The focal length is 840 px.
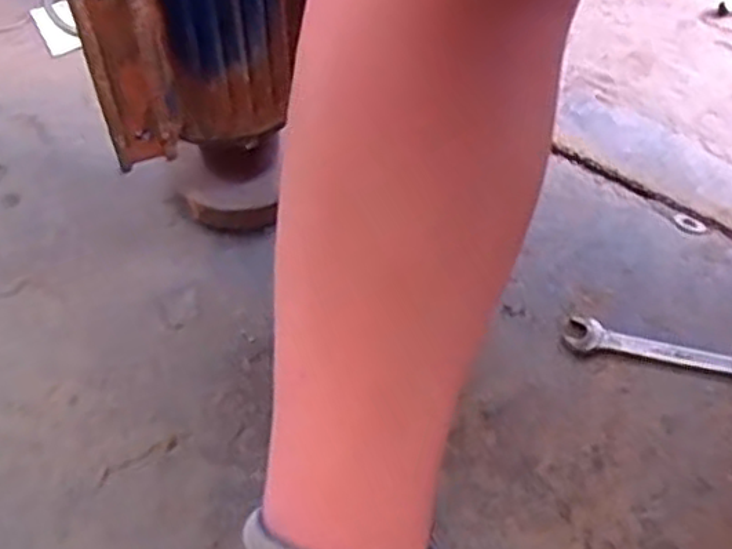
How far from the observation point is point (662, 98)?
71.9 cm

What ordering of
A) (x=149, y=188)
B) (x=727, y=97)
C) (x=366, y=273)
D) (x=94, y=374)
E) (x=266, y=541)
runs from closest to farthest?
(x=366, y=273), (x=266, y=541), (x=94, y=374), (x=149, y=188), (x=727, y=97)

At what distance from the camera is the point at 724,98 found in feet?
2.405

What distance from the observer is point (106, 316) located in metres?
0.588

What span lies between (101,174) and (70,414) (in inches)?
8.58

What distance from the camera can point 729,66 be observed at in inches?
30.07

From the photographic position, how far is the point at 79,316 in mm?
587

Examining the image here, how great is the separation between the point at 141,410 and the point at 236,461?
74mm

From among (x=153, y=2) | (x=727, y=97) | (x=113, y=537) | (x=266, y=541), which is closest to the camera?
(x=266, y=541)

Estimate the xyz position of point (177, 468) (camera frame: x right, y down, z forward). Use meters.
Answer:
(-0.118, 0.120, 0.516)

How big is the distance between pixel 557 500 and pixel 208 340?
0.247 metres

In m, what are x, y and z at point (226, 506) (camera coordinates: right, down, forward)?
(-0.084, 0.139, 0.500)

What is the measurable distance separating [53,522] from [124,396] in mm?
90

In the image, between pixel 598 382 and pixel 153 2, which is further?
pixel 598 382

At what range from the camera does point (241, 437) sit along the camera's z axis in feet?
1.735

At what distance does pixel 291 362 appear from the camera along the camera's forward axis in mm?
308

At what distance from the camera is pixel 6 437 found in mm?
529

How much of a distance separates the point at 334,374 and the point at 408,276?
0.044m

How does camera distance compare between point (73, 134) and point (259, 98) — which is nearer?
point (259, 98)

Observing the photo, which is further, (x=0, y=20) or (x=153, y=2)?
(x=0, y=20)

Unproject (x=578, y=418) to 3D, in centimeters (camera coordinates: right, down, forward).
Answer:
(13.3, 9.1, 54.4)

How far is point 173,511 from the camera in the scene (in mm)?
500

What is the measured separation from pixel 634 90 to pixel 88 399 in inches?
19.92
